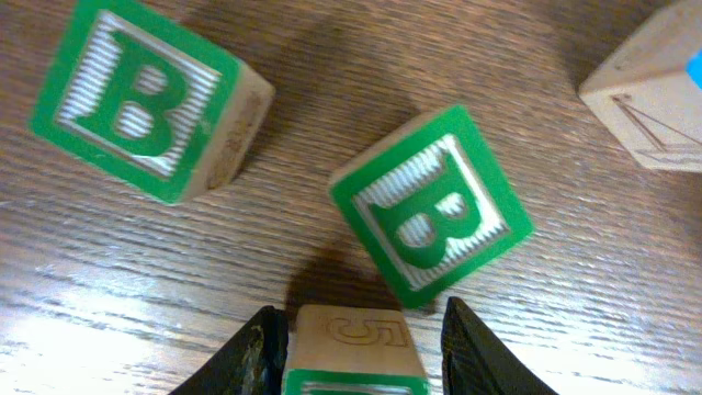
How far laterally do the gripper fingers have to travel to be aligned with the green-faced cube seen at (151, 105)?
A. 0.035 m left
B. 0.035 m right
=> A
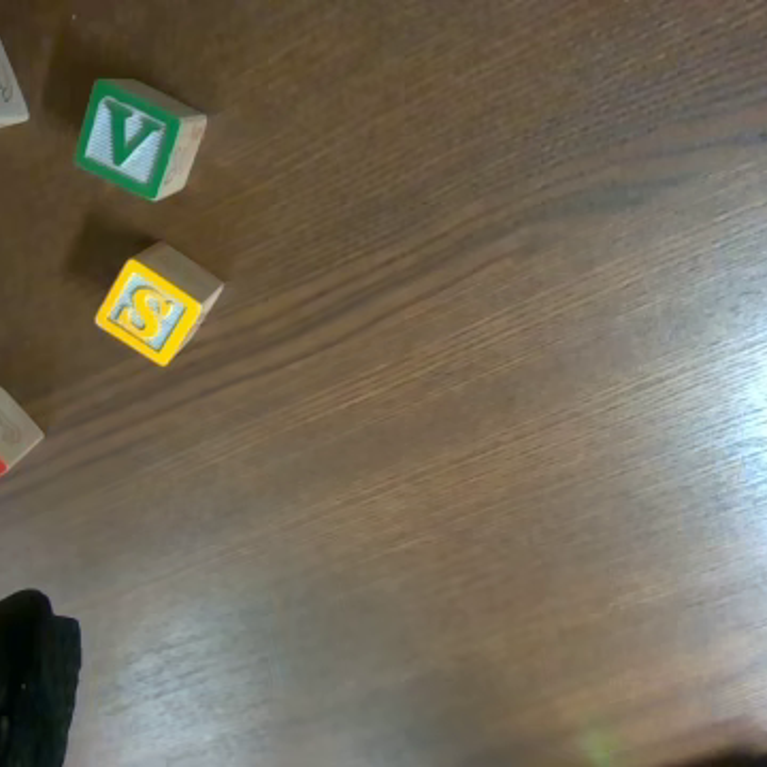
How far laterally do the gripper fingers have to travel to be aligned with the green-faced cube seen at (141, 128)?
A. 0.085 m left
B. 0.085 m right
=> A
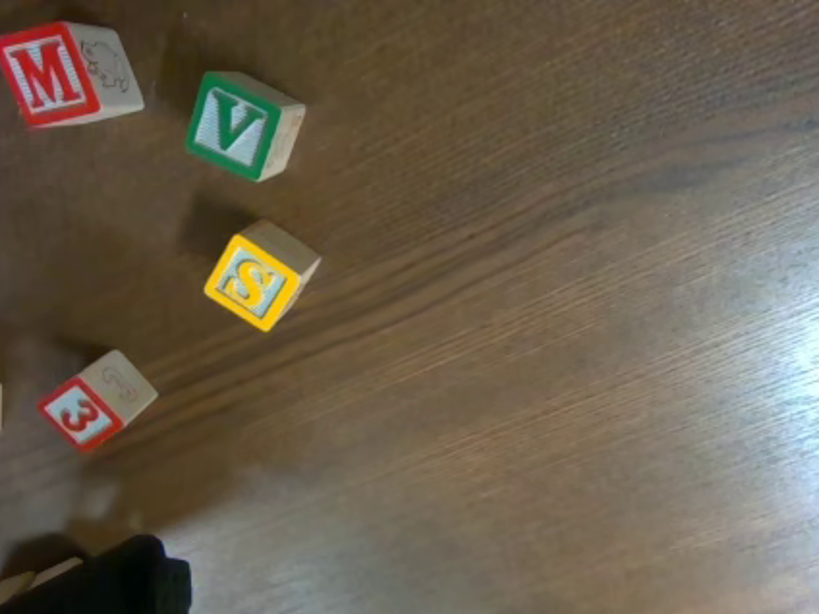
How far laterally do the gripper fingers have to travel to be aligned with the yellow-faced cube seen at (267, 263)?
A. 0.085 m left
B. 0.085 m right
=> A
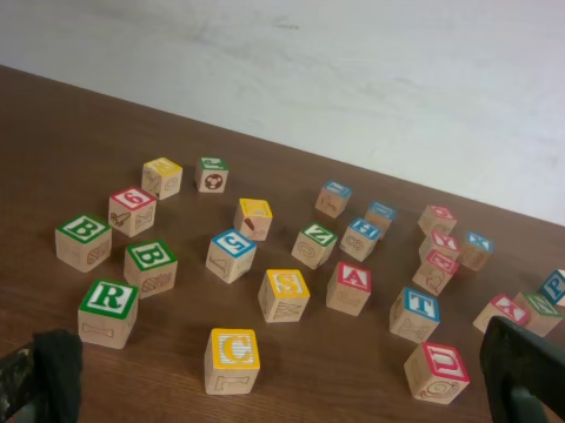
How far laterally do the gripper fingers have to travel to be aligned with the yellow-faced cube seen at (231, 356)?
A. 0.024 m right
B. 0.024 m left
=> B
